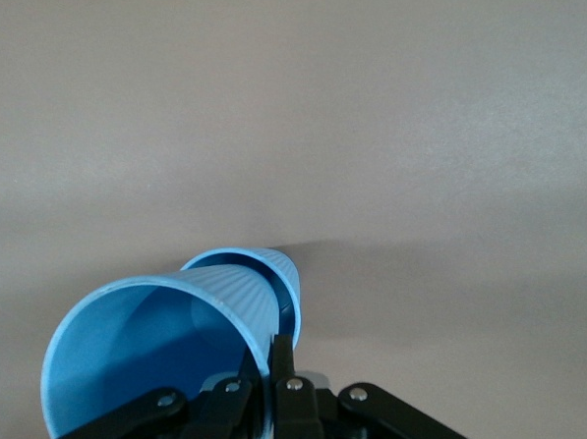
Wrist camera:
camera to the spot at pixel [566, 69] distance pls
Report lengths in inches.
11.3 inches
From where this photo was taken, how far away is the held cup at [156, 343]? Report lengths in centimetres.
20.3 centimetres
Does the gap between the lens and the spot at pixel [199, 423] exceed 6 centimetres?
yes
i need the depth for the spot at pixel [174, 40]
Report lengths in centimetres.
32.4 centimetres
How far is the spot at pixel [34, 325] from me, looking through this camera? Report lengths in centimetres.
36.3 centimetres
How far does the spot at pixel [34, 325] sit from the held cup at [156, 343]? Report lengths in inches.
9.5 inches
